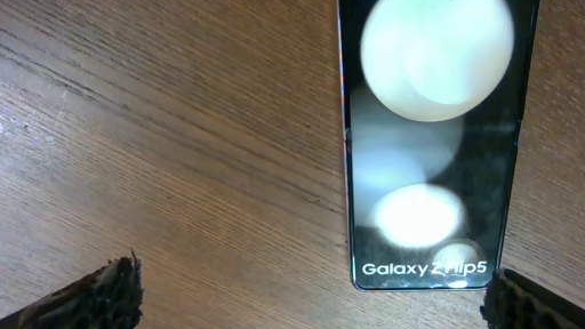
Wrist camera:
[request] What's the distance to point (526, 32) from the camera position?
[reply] 12.8 cm from the camera.
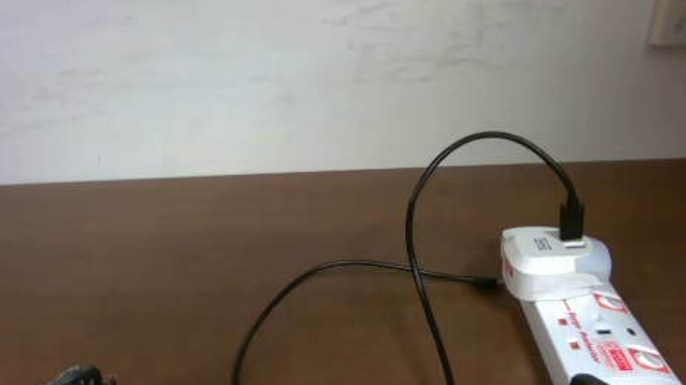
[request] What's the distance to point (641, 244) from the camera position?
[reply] 44.0 cm from the camera.
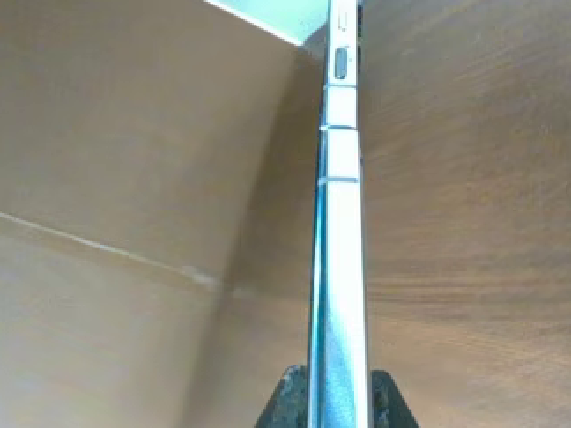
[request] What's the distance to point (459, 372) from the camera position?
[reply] 34.3 cm from the camera.
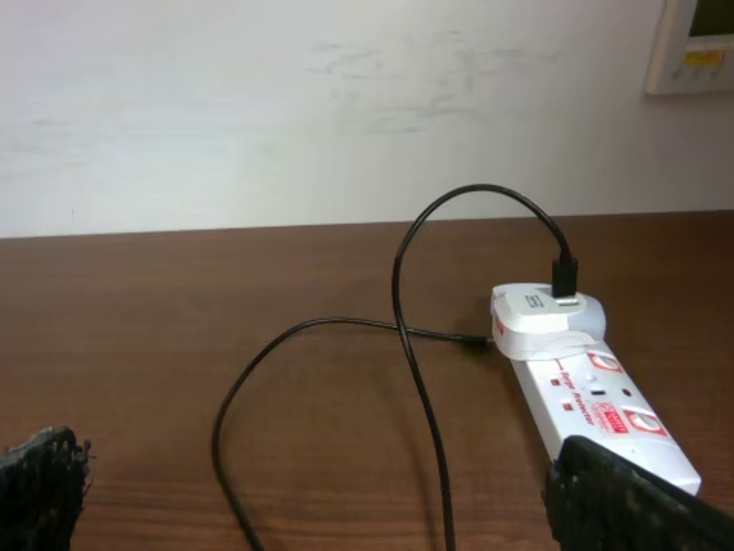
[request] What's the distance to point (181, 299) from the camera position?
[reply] 47.8 cm from the camera.
